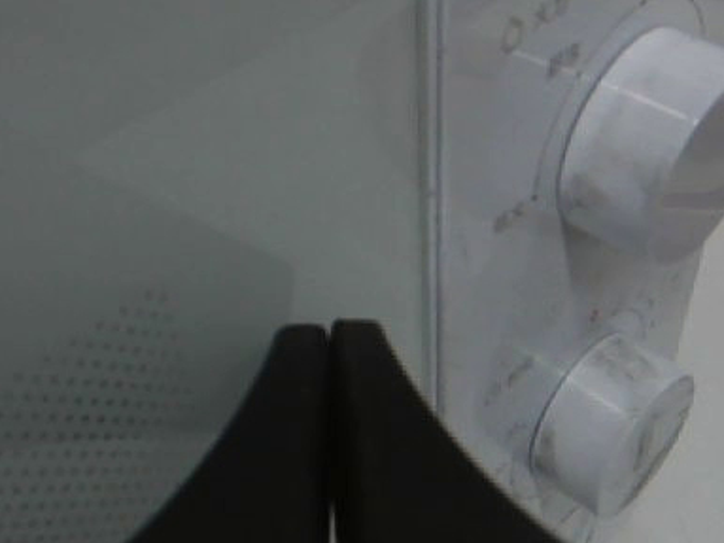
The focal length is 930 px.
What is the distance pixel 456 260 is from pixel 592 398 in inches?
2.79

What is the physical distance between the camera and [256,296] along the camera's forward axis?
0.127 metres

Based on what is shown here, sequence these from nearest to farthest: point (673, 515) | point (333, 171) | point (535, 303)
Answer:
1. point (333, 171)
2. point (535, 303)
3. point (673, 515)

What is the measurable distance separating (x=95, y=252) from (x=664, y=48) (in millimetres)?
111

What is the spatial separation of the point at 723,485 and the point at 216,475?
31.5 cm

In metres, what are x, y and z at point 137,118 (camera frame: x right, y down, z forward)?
(-0.024, -0.016, 0.099)

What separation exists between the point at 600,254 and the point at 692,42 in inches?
2.00

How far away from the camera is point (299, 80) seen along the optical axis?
4.50 inches

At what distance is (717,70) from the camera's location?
161 mm

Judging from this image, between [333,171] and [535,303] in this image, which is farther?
[535,303]

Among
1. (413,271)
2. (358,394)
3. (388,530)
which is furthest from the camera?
(413,271)

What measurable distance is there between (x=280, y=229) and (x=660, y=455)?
0.147 metres

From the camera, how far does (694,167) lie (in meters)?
0.166

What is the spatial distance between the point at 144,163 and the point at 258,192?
0.75 inches

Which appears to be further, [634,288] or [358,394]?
[634,288]

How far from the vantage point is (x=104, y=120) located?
96mm

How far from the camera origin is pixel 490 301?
17.6 cm

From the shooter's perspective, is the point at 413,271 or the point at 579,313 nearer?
the point at 413,271

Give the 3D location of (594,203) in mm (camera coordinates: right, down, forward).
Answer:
(42, -12, 170)

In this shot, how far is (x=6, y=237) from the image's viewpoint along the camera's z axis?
0.308ft

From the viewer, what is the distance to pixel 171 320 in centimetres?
11.7

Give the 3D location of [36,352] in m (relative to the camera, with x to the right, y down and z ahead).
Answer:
(-0.036, 0.009, 0.103)

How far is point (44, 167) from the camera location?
0.093m
